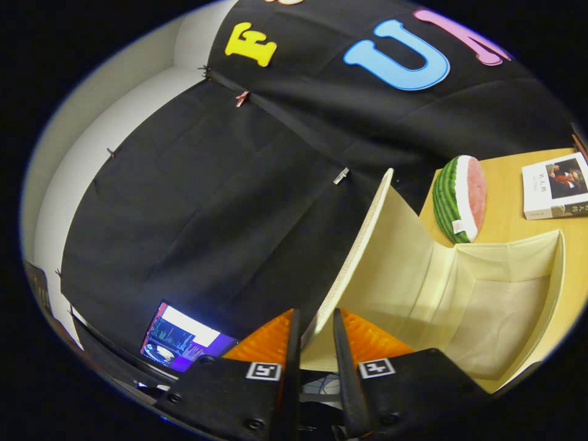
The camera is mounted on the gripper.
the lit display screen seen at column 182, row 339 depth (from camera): 0.609 m
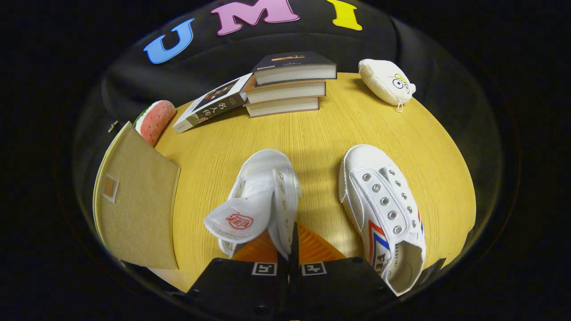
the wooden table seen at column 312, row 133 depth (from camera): 0.267 m
